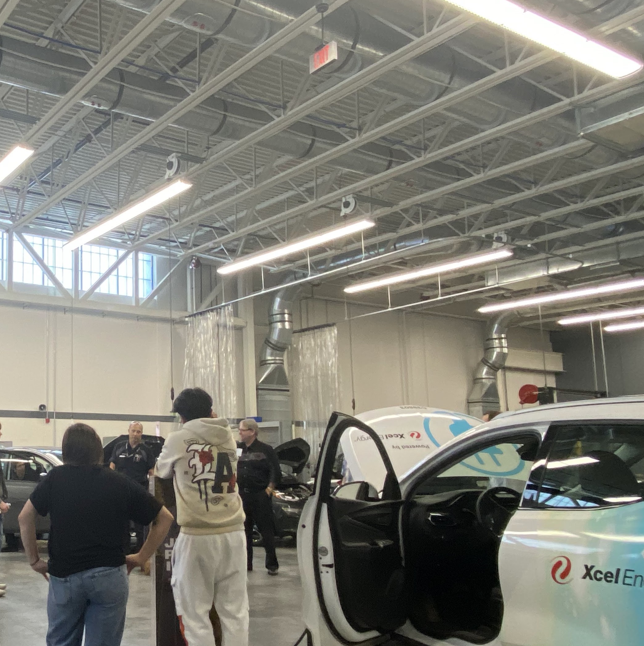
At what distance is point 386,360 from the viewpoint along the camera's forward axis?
749 inches

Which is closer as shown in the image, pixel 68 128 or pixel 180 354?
pixel 68 128

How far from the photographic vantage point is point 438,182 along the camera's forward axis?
12320mm

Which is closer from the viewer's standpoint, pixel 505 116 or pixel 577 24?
pixel 577 24

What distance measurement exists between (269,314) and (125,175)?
4721mm

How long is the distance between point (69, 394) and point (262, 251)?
518cm

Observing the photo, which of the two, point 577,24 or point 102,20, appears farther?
point 102,20

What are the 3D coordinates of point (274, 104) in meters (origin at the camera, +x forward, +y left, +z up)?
(9.03, 0.55, 2.52)

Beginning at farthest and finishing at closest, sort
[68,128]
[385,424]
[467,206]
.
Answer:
[467,206]
[68,128]
[385,424]

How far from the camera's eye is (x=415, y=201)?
11.6 metres

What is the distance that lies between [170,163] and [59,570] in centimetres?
746

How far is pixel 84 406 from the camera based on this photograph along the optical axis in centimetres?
1436

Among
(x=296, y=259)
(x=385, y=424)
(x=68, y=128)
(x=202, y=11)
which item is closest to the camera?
(x=202, y=11)

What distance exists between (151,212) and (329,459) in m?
10.8

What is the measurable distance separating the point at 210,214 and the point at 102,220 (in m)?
3.26

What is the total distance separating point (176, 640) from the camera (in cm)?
385

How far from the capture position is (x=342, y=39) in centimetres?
701

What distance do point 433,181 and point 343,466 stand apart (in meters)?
5.67

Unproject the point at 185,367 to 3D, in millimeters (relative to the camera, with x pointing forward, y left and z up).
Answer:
(15249, 2690, -882)

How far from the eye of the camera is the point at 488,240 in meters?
13.0

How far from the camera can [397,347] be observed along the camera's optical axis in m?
19.3

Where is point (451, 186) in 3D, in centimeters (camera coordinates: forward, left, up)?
(1091, -181, 191)

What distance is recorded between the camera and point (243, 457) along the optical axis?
7.98 metres
